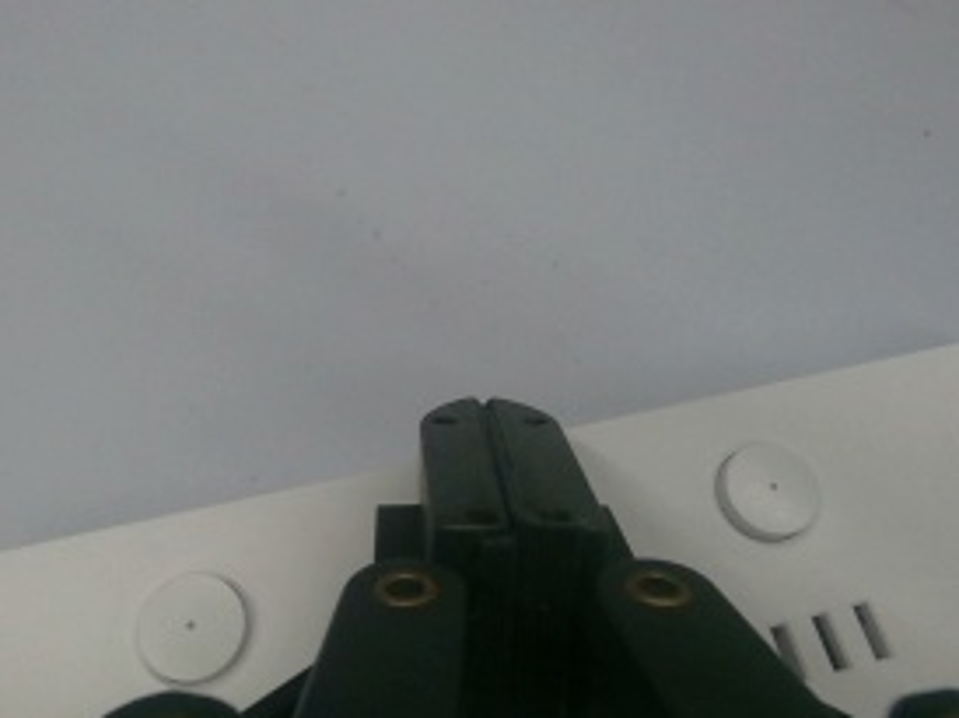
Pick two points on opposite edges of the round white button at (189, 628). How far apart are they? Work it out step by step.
Physical size ≈ 1.4 cm
Edge pixels: (138, 628), (246, 628)
Apparent size = 246 - 138 = 108 px
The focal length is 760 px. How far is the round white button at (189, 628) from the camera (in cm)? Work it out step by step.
Distance = focal length · physical size / apparent size = 760 · 1.4 / 108 = 9.9 cm
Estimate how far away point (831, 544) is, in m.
0.110
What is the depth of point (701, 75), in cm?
18.6
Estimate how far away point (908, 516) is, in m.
0.112
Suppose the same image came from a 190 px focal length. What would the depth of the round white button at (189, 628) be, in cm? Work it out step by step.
Distance = focal length · physical size / apparent size = 190 · 1.4 / 108 = 2.5 cm
